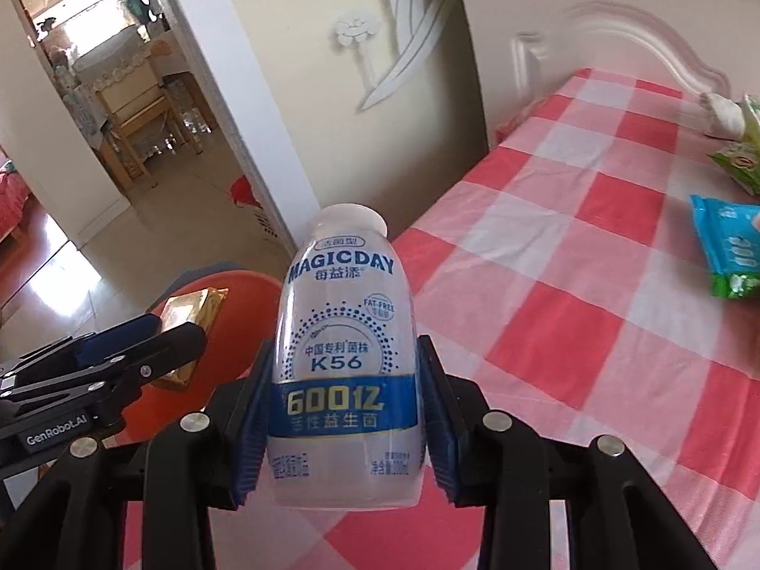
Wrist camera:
If the red-and-white checked plastic cloth at (558,274) were shoved to the right across the picture, would it head toward the edge or the middle?

The edge

On a centred gripper, which side is a bumper pad against the red-and-white checked plastic cloth at (558,274) least needed, right or left?

Left

